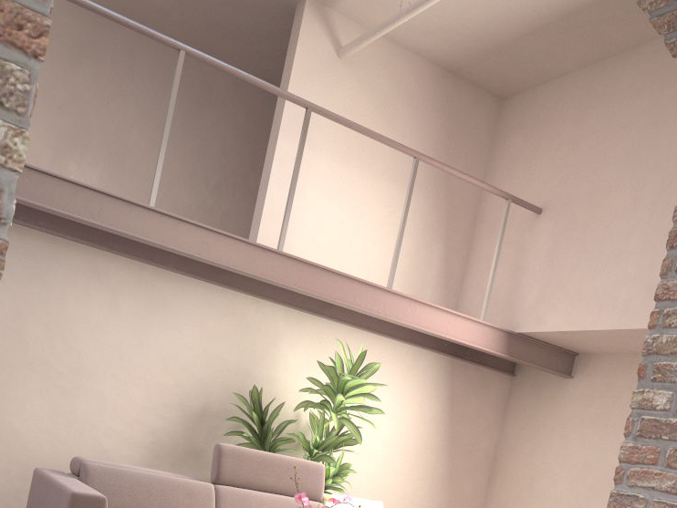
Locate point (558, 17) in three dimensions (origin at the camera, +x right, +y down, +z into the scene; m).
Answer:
(1.51, -1.55, 6.30)

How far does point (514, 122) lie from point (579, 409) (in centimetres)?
244

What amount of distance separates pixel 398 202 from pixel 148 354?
245 cm

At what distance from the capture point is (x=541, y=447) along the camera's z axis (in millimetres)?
6756

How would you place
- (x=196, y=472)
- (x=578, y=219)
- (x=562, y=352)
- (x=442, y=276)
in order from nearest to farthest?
1. (x=196, y=472)
2. (x=578, y=219)
3. (x=562, y=352)
4. (x=442, y=276)

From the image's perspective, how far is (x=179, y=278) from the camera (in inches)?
234

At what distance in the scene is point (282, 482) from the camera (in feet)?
16.8

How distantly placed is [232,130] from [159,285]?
108 inches

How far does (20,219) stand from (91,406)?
1.25 metres

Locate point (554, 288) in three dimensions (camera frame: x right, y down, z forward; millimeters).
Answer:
(1597, 255, 6287)

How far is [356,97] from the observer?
692cm

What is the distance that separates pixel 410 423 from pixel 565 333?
149 cm

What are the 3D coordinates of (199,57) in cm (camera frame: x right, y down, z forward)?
(-83, -112, 543)

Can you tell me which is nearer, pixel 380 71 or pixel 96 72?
pixel 380 71

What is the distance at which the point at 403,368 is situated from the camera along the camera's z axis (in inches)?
268

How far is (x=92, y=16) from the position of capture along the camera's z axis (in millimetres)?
7748

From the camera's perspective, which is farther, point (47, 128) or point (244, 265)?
point (47, 128)

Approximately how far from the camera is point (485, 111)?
7.56 m

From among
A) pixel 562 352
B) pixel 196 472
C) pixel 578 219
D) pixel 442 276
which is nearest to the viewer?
pixel 196 472

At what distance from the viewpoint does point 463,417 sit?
23.2ft

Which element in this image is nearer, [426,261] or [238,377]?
[238,377]

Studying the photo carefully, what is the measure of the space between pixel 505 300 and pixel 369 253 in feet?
3.74

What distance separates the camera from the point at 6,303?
17.6ft
